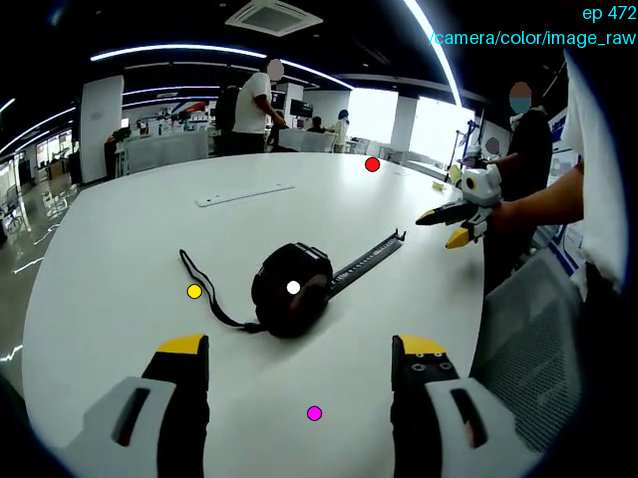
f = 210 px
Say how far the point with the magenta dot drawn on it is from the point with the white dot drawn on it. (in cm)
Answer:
11.6
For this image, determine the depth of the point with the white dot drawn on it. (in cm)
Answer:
17.7
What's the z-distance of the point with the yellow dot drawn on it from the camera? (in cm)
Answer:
23.1
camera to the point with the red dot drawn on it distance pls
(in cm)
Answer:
138.8
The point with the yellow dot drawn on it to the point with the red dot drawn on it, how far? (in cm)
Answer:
143.7
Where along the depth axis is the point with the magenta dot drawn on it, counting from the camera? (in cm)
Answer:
13.4
